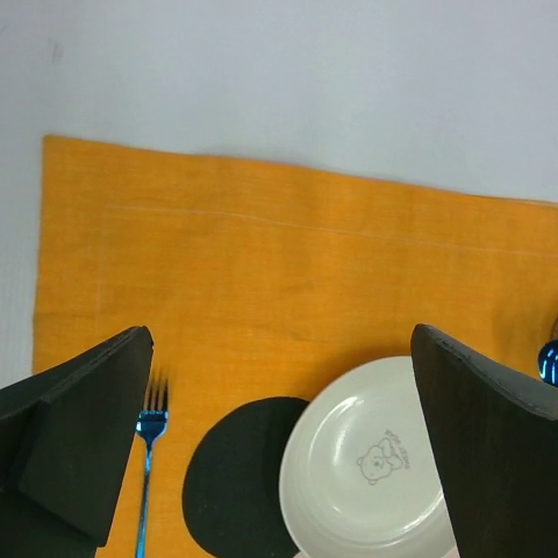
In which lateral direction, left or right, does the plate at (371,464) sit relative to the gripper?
right

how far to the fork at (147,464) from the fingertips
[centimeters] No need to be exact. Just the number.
26

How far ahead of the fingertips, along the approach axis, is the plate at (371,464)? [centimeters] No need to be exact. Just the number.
5

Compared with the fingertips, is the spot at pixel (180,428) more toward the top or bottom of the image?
bottom

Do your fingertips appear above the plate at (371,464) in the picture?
yes

